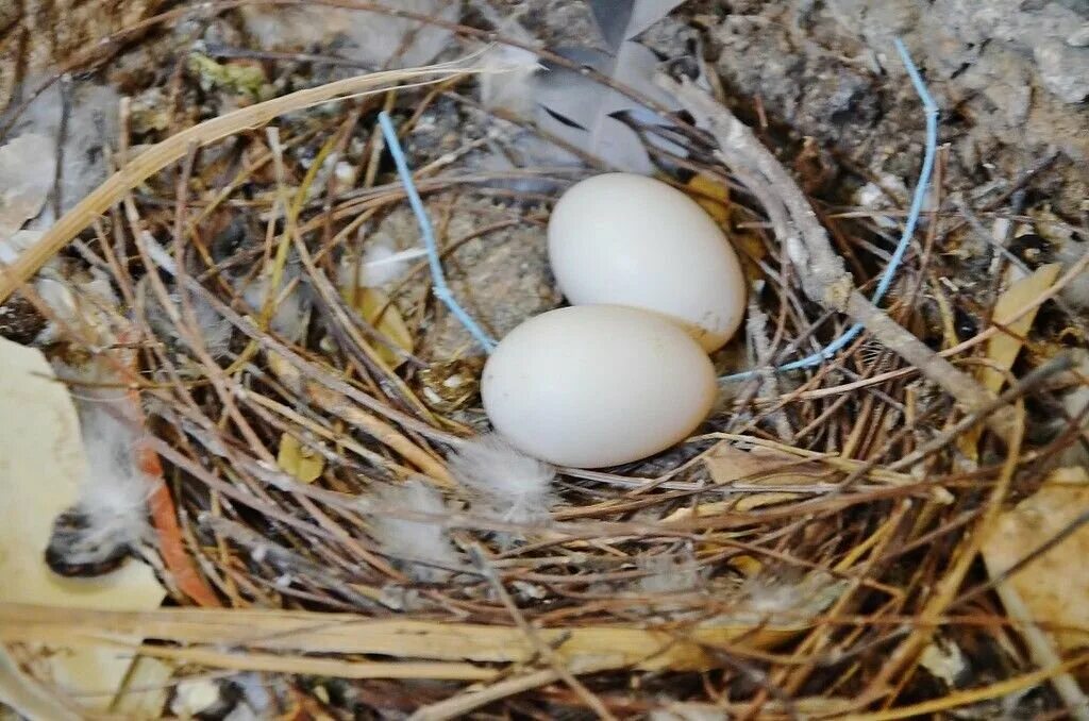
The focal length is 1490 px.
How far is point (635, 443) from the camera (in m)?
0.245
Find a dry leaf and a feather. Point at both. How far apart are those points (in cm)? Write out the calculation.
Dry leaf: pixel (754, 474), depth ≈ 23.9 cm
Feather: pixel (104, 493), depth ≈ 23.0 cm
Gap in the image plane ≈ 10.2 cm
Depth gap = 23.9 - 23.0 = 0.9 cm
Total distance = sqrt(gap in the image plane^2 + depth gap^2) = sqrt(10.2^2 + 0.9^2) = 10.2 cm
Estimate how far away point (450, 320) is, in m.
0.279
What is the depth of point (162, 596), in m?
0.224
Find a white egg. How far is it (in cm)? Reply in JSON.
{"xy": [598, 386], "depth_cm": 23.9}
